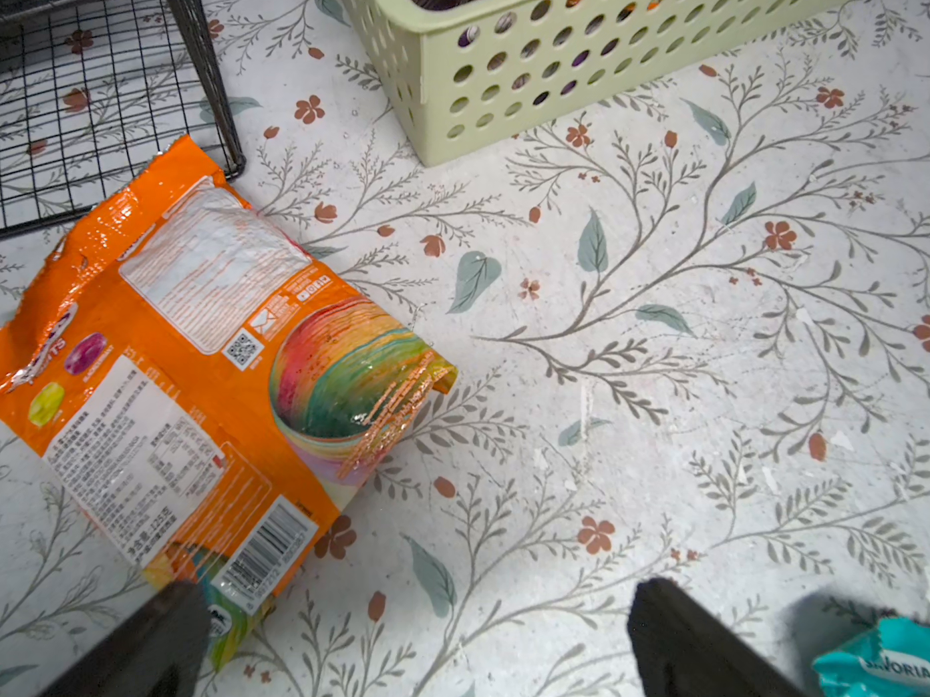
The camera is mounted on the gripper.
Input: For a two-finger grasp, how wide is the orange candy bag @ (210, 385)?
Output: 159 millimeters
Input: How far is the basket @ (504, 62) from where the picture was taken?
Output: 180 millimeters
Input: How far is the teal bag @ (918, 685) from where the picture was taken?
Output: 152 millimeters
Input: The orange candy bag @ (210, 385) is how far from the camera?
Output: 168 millimeters
